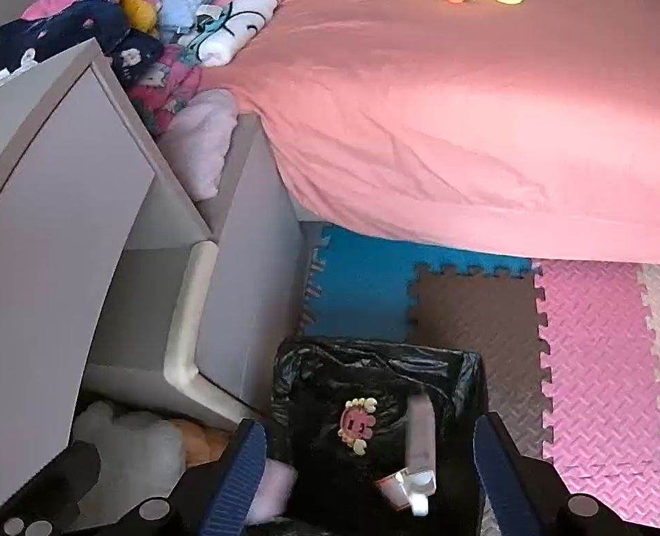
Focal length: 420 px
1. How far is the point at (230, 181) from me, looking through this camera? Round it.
The camera is 63 centimetres from the point at (230, 181).
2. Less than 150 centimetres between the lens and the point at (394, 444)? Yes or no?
yes
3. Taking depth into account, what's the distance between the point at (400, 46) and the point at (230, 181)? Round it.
Somewhere around 38 centimetres.
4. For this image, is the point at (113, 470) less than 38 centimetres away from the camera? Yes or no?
no
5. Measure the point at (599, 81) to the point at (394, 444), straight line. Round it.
Around 76 centimetres.
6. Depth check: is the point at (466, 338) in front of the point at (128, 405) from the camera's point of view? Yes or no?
no
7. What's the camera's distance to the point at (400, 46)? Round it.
Estimated at 68 centimetres.
